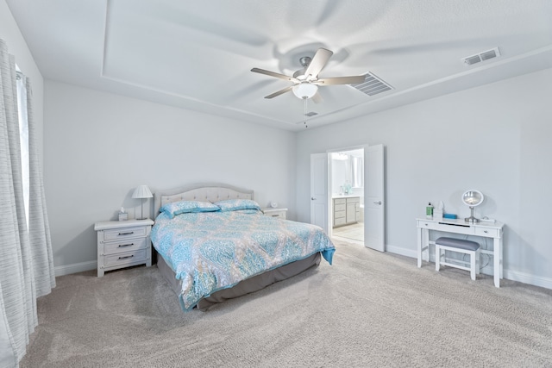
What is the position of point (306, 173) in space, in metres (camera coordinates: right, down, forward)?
(0.79, -0.27, 6.00)

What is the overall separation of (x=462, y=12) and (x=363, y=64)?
3.21ft

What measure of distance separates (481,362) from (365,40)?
2856 mm

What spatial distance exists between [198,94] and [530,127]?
461 centimetres

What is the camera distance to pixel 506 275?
10.3 feet

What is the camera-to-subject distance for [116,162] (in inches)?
147

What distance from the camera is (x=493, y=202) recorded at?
3252 mm

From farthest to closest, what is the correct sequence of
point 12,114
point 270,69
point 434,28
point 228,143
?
point 228,143, point 270,69, point 434,28, point 12,114

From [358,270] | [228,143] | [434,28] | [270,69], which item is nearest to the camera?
[434,28]

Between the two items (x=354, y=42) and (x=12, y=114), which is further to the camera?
(x=354, y=42)

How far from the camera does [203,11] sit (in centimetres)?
198

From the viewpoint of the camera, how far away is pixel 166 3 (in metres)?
1.89

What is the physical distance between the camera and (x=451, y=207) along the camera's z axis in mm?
3639

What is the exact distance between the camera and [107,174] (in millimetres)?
3652

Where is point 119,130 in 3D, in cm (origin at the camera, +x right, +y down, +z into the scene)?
(-253, -86, 377)

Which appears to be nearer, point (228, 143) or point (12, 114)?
point (12, 114)

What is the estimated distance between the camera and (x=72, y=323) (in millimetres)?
2111

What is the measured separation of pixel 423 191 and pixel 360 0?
320 centimetres

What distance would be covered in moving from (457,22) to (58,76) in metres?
4.67

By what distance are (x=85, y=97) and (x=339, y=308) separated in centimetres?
448

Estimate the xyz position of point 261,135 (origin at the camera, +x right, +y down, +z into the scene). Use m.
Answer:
(-0.34, -1.15, 5.55)

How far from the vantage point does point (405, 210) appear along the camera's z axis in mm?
4172
